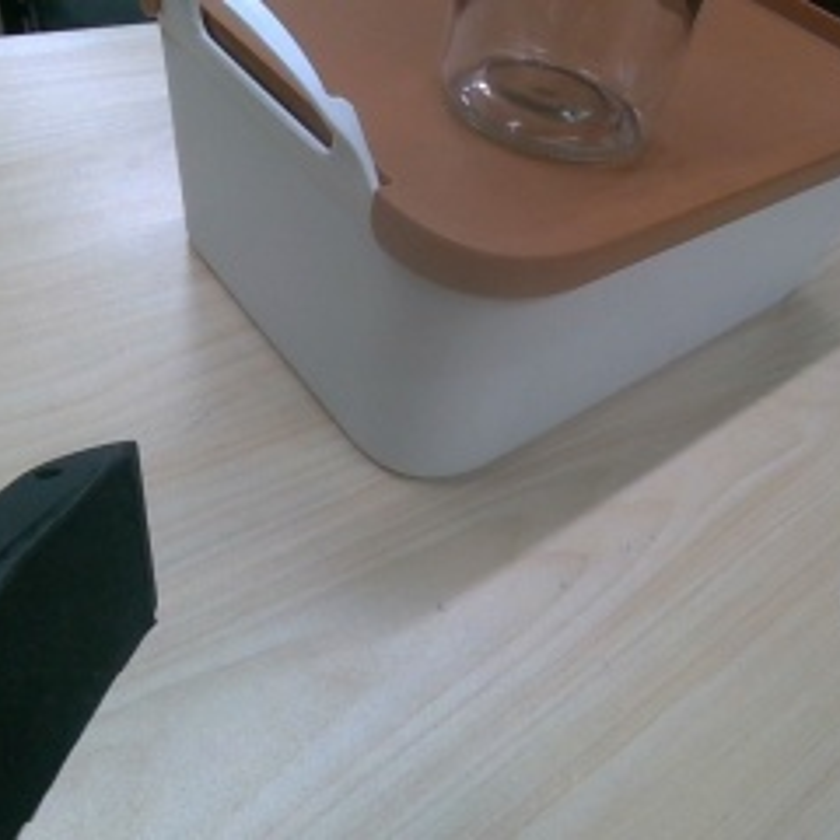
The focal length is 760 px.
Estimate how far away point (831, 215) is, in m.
0.290
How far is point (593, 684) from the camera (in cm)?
20.9
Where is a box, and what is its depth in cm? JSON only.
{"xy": [470, 281], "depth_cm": 16.5}
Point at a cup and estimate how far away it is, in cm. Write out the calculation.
Location: (561, 64)
Opposite edges: (446, 82), (670, 82)
Apparent size = 670 - 446 = 224 px
True size ~ 6.2 cm
Distance from the camera = focal length * true size / apparent size = 760 * 6.2 / 224 = 21.0 cm
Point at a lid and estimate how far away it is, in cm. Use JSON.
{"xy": [803, 99], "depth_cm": 26.7}
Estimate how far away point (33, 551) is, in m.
0.070
